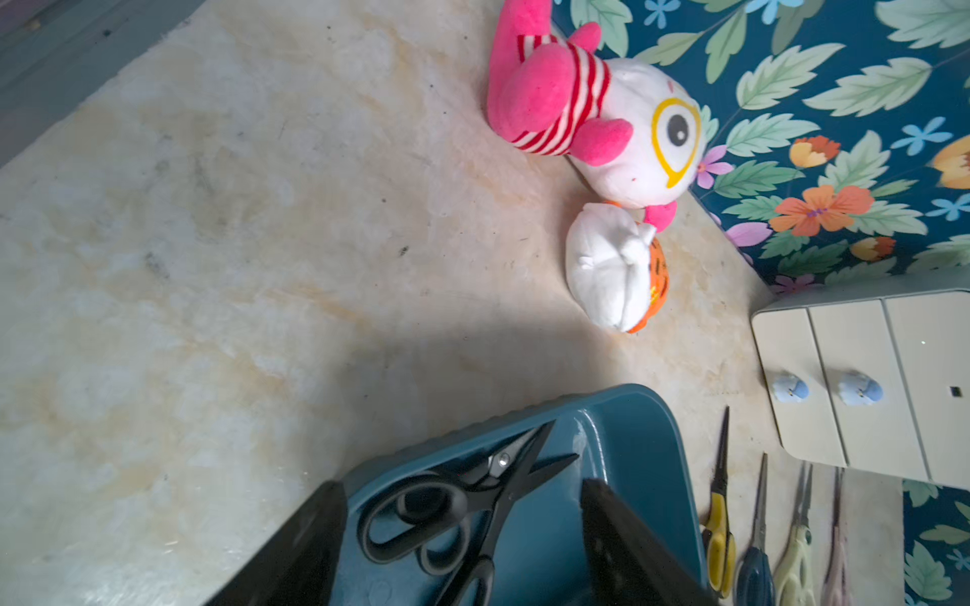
Relative to the end effector, the blue handle at (756, 586) falls on the right.
Only counting the approach direction, the blue handle at (756, 586) is forward of the fingertip plane by 124 millimeters.
